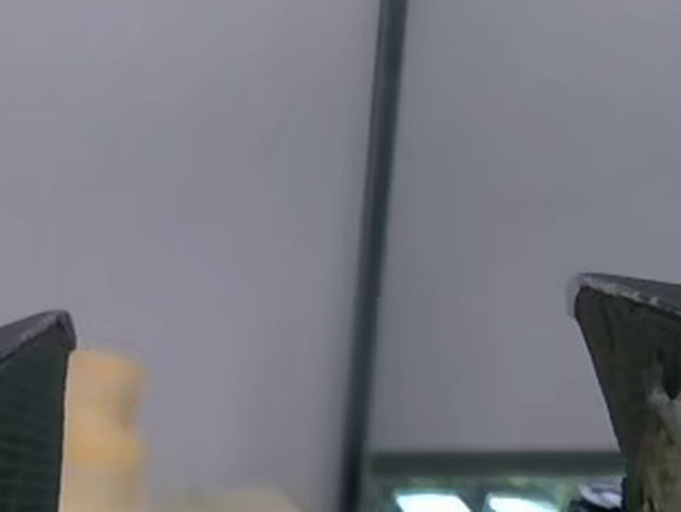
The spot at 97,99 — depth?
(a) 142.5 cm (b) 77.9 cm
(b) 77.9 cm
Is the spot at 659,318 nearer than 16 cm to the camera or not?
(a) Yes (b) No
(a) Yes
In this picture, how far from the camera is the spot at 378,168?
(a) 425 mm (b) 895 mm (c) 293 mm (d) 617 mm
(b) 895 mm
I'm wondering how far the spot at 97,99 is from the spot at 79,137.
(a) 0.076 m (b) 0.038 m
(b) 0.038 m
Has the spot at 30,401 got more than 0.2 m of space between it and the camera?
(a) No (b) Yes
(a) No
